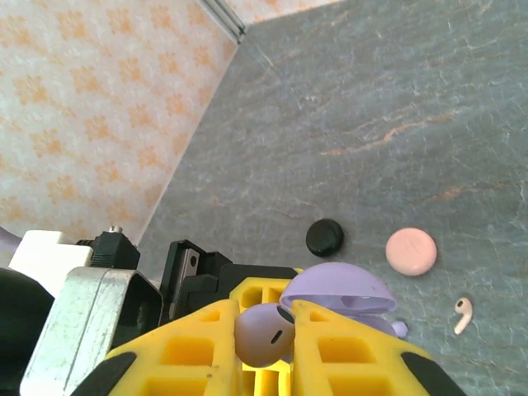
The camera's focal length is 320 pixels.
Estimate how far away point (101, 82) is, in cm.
65.2
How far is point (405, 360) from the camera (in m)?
0.06
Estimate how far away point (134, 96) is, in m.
0.70
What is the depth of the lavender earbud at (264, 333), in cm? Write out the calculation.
True size ≈ 1.4 cm
Edges: (264, 304), (264, 365)
Apparent size = 365 − 304 = 61 px
Depth = focal length × true size ÷ apparent size = 320 × 1.4 ÷ 61 = 7.3 cm
